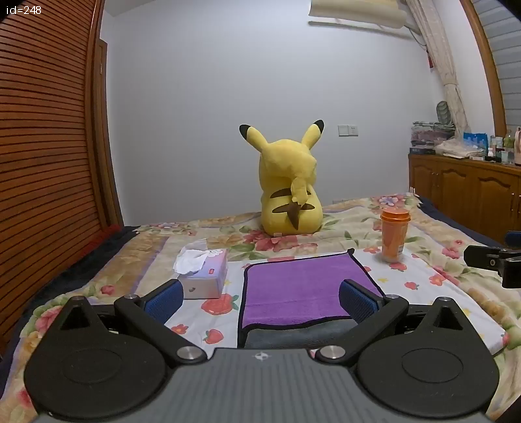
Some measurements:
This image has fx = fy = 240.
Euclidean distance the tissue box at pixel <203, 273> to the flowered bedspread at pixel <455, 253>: 741 millimeters
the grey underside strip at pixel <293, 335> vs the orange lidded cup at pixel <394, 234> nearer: the grey underside strip
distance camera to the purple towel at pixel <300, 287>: 521 millimeters
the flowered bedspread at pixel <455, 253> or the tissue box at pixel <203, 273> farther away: the flowered bedspread
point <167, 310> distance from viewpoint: 111 millimeters
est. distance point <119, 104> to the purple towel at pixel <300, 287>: 2043 millimeters
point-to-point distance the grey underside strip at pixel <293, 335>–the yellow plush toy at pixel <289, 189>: 596 millimeters
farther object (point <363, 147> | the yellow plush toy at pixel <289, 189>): point <363, 147>
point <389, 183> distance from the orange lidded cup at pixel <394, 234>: 1613 millimeters
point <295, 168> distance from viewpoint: 812 millimeters
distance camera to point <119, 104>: 1596 millimeters
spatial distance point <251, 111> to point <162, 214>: 1103 millimeters
